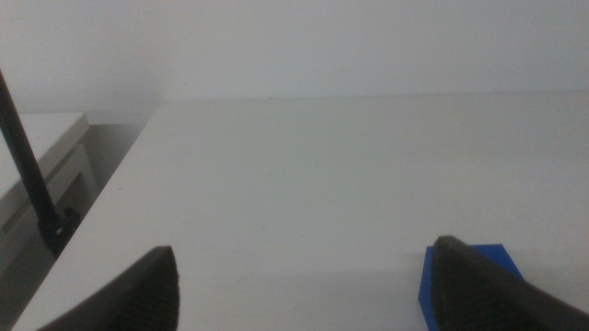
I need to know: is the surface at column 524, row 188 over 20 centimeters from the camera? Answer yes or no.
yes
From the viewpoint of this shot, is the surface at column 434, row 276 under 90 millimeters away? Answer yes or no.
no
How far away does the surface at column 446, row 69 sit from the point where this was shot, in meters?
approx. 0.609 meters
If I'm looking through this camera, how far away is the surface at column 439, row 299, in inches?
approx. 4.5 inches
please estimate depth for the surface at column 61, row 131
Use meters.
approx. 0.553 meters
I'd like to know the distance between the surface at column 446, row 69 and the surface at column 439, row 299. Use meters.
approx. 0.557 meters
